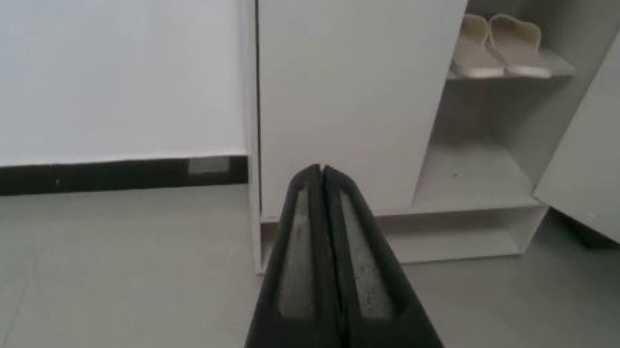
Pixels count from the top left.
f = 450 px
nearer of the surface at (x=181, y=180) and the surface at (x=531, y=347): the surface at (x=531, y=347)
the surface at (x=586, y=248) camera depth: 1039 mm
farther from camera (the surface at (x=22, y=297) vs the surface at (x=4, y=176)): the surface at (x=4, y=176)
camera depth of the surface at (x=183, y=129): 1015 mm
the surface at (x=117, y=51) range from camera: 884 mm
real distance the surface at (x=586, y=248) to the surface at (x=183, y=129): 954 mm
